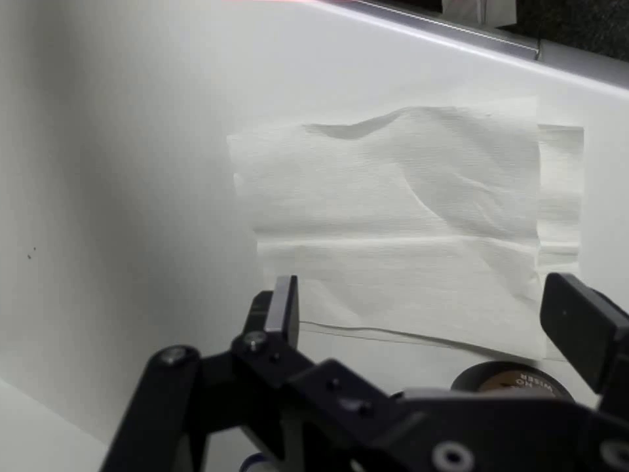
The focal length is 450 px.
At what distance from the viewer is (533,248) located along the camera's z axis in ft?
0.875

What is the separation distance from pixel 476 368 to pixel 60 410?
1.844ft

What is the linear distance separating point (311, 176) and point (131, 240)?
20.0cm

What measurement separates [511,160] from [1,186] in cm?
48.2

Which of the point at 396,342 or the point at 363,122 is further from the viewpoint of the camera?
the point at 396,342

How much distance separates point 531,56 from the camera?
0.238 metres

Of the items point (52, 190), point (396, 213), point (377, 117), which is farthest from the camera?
point (52, 190)

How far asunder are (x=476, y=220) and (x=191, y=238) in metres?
0.230

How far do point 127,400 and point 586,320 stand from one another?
52.7 cm

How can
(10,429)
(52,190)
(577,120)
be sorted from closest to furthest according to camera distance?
(577,120)
(52,190)
(10,429)

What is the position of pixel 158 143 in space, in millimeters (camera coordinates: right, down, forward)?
(-122, -73, 357)

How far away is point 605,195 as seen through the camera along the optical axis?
23.9 centimetres

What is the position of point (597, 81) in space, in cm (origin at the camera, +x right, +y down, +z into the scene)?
(14.4, -7.9, 22.3)

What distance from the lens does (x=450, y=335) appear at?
0.315 meters

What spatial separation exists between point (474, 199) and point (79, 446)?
59.4cm

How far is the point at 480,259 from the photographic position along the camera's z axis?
0.929ft

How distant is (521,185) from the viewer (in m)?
0.255

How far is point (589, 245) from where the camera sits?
0.830 ft

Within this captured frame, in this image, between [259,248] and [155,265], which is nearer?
[259,248]

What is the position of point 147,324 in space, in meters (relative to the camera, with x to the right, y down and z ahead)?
(-0.167, 0.089, 0.456)

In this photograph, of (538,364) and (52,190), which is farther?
(52,190)

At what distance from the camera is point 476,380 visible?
0.300 m

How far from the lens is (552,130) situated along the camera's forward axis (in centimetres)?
23.8
